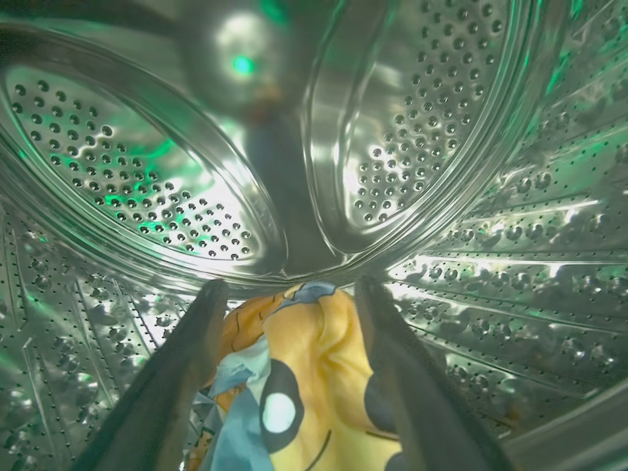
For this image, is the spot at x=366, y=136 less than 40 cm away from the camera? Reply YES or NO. YES
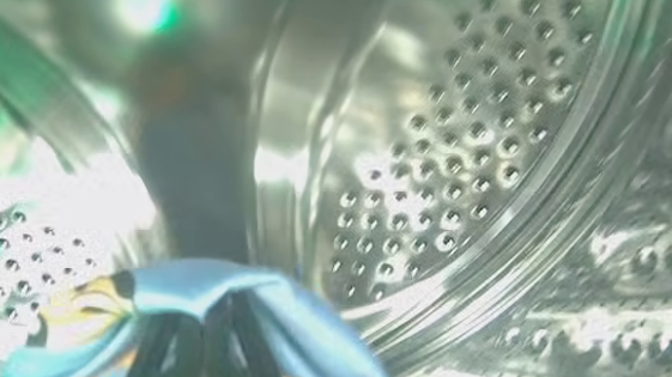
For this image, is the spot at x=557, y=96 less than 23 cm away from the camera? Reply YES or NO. NO
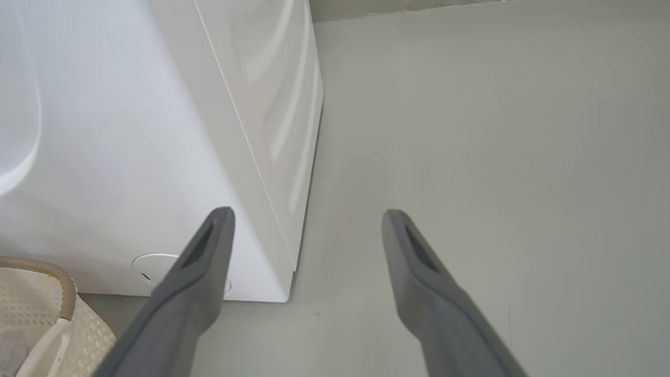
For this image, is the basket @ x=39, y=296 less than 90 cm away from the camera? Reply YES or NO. YES
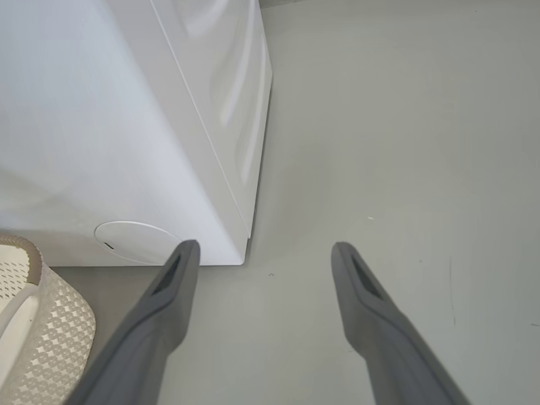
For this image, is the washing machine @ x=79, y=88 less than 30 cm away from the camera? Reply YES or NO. YES
